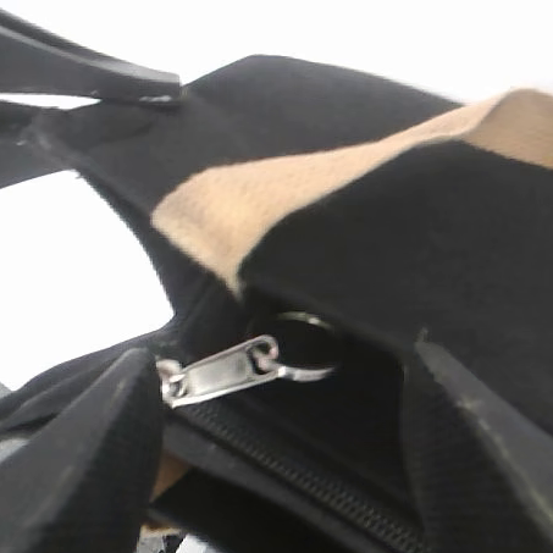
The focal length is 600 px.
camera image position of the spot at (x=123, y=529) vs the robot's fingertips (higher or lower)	lower
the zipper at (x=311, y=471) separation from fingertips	2.3 centimeters
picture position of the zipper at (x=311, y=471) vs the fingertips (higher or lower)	lower
